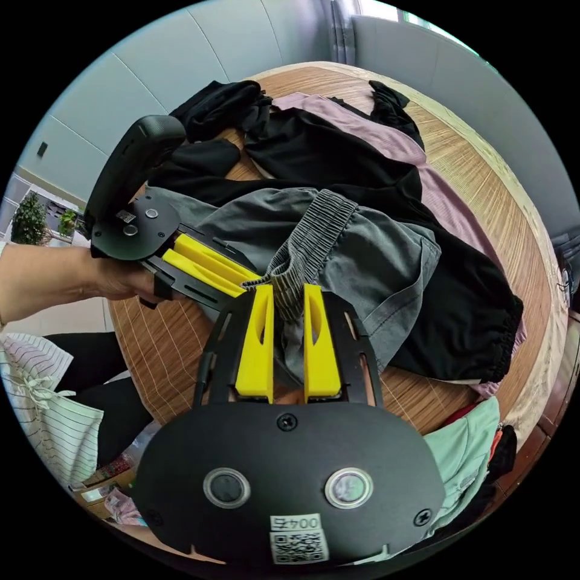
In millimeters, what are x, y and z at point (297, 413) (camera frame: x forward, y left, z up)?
(47, -3, -39)

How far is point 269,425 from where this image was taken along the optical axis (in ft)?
0.14

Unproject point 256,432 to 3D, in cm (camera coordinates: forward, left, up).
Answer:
(4.2, 1.0, -4.3)

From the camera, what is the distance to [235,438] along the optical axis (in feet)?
0.13

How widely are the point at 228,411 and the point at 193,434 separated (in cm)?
1.5

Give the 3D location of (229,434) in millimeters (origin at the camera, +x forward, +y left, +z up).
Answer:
(41, 19, -44)

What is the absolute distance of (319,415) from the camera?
46 millimetres

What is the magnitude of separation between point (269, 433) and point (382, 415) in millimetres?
39

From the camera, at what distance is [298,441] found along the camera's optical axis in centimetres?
4.0

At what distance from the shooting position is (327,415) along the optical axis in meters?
0.05

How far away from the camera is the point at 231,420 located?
0.147 ft

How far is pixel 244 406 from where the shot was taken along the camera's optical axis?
0.05 metres

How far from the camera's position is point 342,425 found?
4.3cm

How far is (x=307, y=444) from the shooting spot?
0.04m
